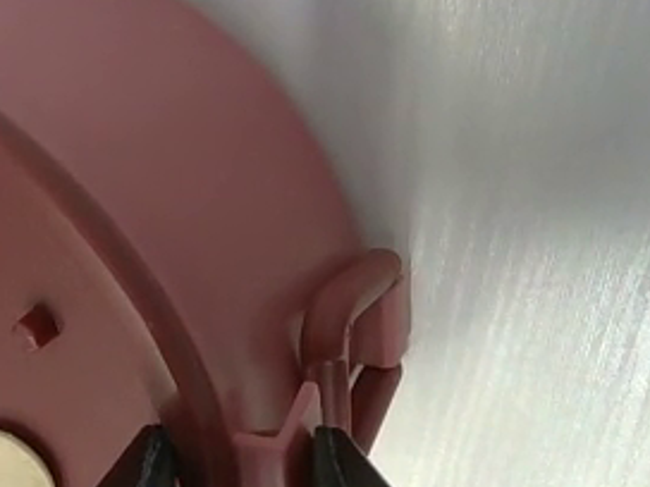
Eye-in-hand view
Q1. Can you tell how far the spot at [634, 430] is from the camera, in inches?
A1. approx. 7.2 in

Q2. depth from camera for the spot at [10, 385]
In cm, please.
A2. approx. 15.2 cm

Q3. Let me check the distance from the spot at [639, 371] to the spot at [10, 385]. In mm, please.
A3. approx. 114 mm

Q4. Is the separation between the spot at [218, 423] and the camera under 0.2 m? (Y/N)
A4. Y

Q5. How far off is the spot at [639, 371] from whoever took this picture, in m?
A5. approx. 0.178 m

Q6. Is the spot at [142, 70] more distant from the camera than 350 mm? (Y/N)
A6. N

